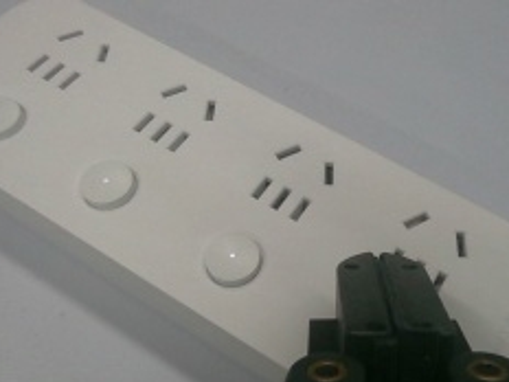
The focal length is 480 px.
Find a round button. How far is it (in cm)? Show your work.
Position in the image: (233, 257)
Opposite edges: (205, 260), (262, 260)
Size in the image = 262 - 205 = 57 px
Actual size ~ 1.4 cm
Depth = focal length * actual size / size in the image = 480 * 1.4 / 57 = 11.8 cm
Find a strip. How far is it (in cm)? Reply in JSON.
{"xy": [189, 187], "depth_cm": 13.2}
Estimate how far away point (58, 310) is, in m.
0.148
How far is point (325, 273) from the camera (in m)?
0.124
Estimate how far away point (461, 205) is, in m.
0.135
